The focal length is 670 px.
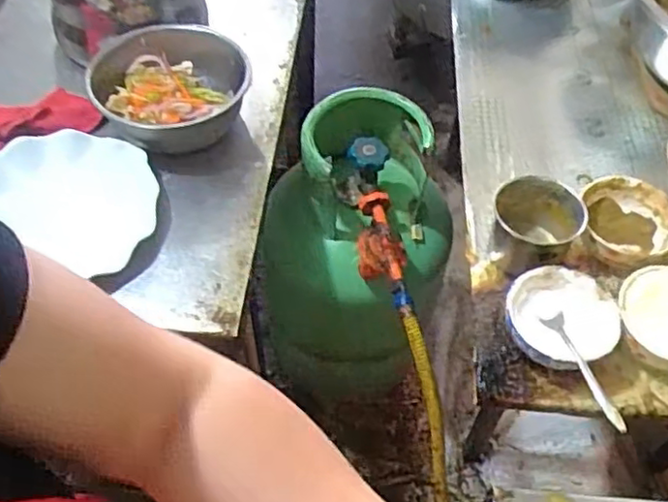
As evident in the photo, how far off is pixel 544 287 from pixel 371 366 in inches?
20.77

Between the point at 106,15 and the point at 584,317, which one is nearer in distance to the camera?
the point at 584,317

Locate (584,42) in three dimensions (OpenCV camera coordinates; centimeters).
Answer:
(36.8, -30.7, 98.9)

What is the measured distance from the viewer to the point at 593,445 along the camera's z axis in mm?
1294

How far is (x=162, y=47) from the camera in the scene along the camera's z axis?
0.869 meters

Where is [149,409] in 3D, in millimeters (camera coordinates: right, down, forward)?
(-83, 72, 305)

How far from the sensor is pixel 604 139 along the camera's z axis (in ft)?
2.956

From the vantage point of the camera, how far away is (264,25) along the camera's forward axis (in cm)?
100.6

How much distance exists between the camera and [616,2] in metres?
1.055

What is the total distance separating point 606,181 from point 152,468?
64.0 cm

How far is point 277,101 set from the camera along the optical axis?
916mm

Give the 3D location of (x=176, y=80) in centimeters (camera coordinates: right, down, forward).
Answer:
(-20.3, -22.0, 87.0)

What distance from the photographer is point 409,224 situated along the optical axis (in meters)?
0.991

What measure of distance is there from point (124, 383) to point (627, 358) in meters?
0.559

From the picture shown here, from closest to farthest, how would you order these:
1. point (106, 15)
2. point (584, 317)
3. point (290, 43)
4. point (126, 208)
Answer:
point (584, 317) < point (126, 208) < point (106, 15) < point (290, 43)

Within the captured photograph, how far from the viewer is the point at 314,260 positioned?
0.987 m

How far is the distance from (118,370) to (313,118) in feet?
2.158

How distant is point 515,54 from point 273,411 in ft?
2.644

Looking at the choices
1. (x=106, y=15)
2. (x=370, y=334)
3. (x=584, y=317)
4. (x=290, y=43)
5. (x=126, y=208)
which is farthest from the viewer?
(x=370, y=334)

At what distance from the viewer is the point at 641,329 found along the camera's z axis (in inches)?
26.56

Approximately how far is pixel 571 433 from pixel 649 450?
0.450 ft

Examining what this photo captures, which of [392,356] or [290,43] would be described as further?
[392,356]
